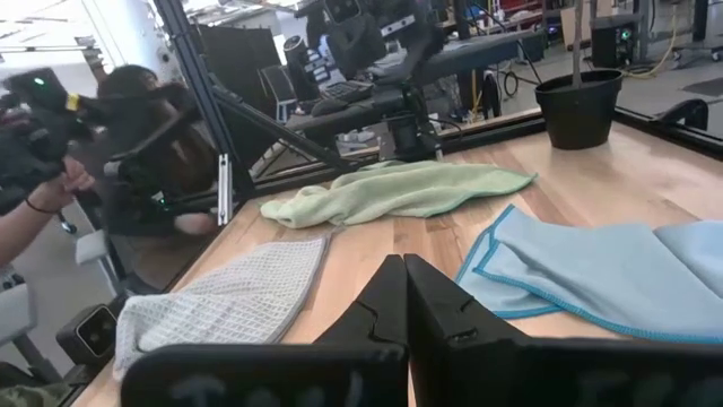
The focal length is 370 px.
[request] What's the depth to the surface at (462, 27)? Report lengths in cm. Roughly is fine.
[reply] around 144 cm
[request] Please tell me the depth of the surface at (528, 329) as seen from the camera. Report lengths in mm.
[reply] around 292 mm
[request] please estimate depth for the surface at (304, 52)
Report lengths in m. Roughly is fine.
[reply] around 0.55 m
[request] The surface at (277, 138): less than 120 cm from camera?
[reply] yes
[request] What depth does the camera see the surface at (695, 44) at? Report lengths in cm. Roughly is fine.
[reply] around 384 cm
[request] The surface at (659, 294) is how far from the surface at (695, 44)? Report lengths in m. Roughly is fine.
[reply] around 5.14 m
